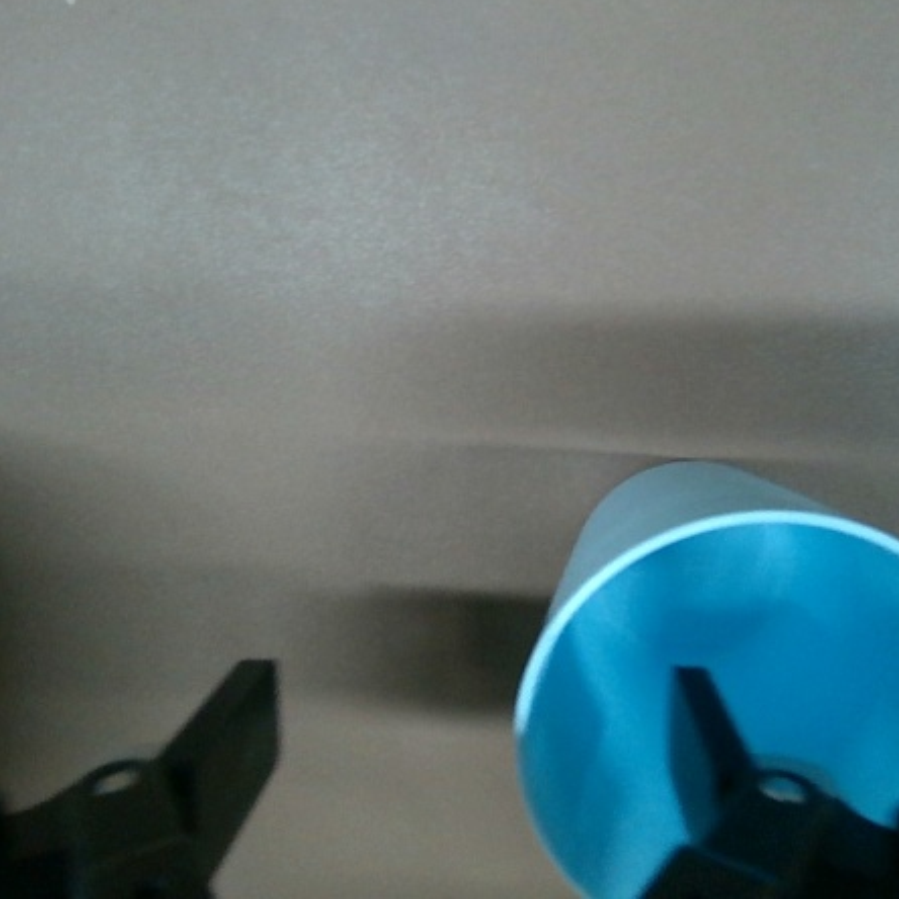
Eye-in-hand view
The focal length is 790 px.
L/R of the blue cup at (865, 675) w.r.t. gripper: Right
